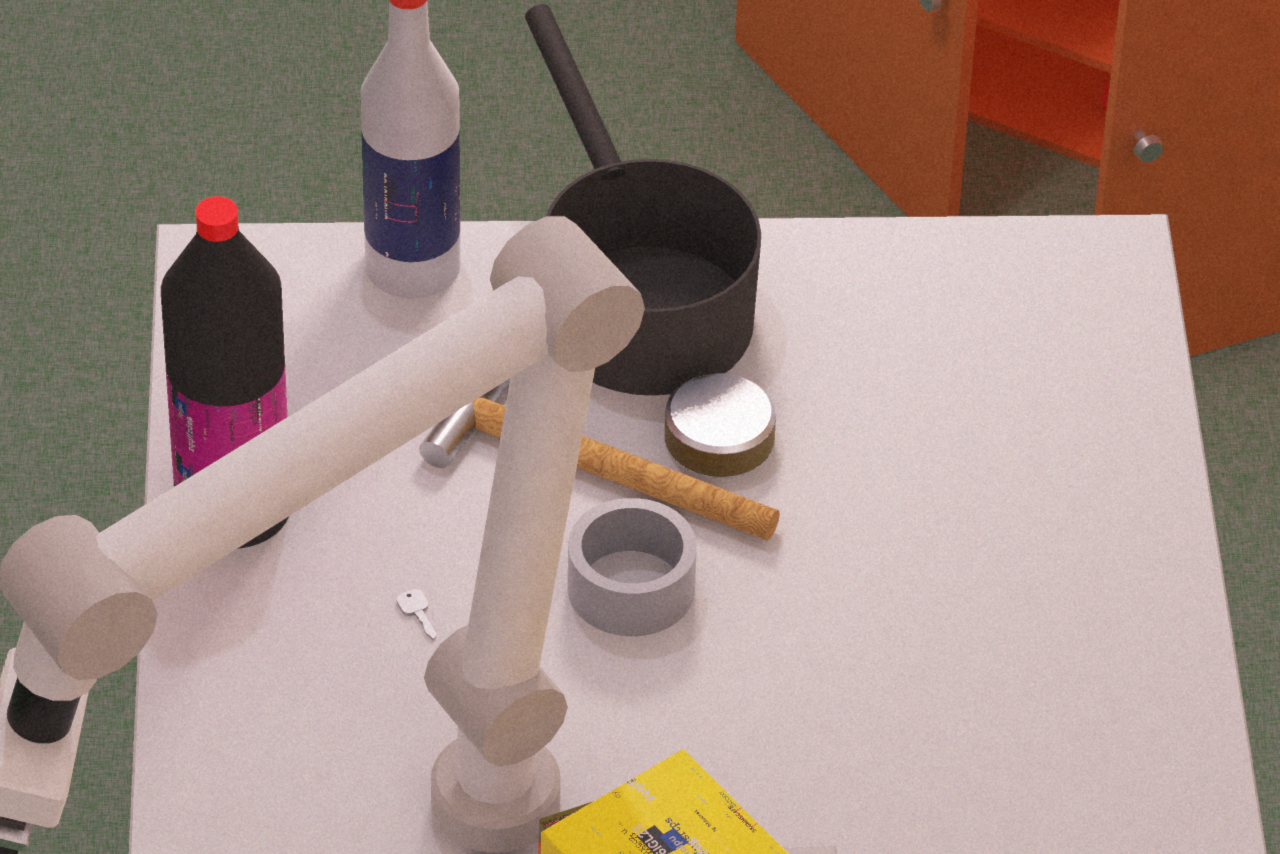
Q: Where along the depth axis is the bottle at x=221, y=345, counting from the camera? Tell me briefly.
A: It's 362 centimeters away.
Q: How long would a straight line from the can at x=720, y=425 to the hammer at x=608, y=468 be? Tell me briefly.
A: 9 centimeters or so.
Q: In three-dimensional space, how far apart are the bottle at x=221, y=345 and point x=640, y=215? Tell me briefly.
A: roughly 48 centimeters
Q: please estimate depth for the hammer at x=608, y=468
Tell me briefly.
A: It's about 381 centimeters away.
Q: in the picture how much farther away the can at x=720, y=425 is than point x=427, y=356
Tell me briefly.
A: Close to 62 centimeters.
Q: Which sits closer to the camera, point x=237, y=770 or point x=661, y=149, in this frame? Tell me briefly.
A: Point x=237, y=770 is nearer.
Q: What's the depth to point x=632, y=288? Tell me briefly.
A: It's about 325 centimeters away.
